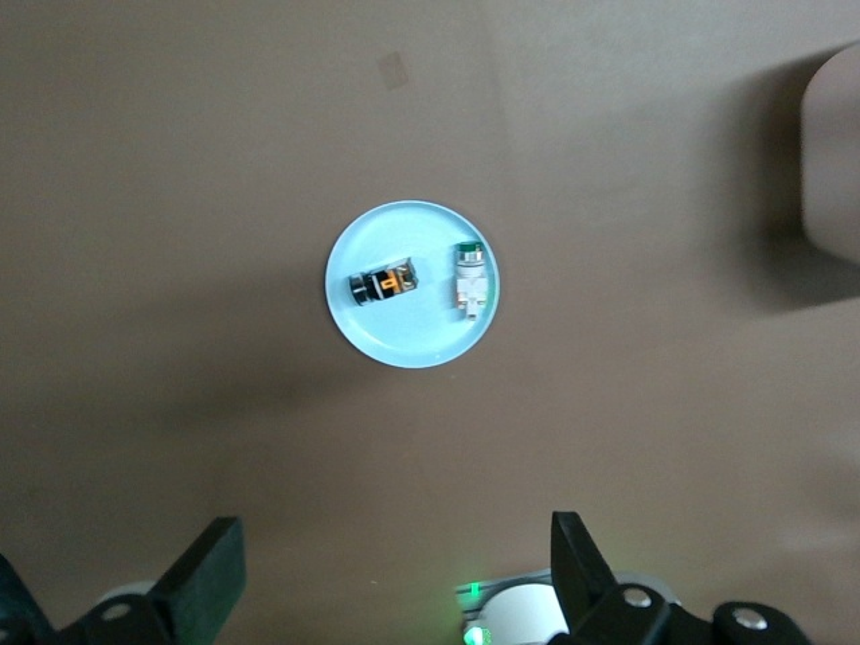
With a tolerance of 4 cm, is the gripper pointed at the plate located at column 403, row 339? Yes
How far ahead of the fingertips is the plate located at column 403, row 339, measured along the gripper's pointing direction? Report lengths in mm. Looks like 432 mm.
